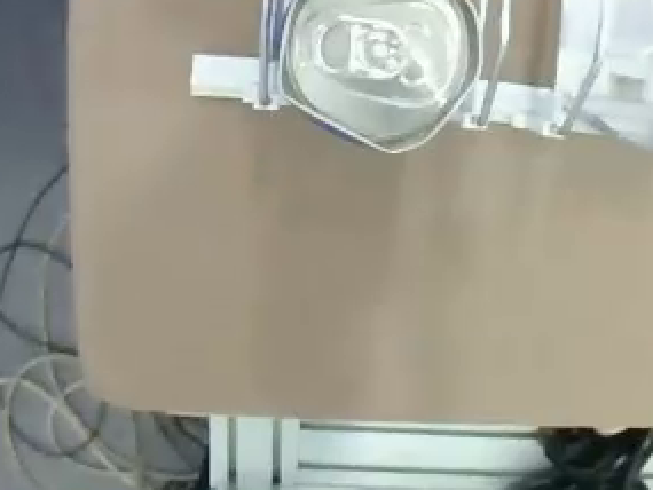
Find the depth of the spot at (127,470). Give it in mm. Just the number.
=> 1386
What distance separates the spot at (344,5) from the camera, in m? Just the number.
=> 0.207
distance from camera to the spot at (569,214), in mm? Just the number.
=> 365
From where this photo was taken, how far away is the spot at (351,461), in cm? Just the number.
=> 54.5
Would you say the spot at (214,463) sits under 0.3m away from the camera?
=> no
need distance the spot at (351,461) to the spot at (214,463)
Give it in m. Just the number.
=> 0.094
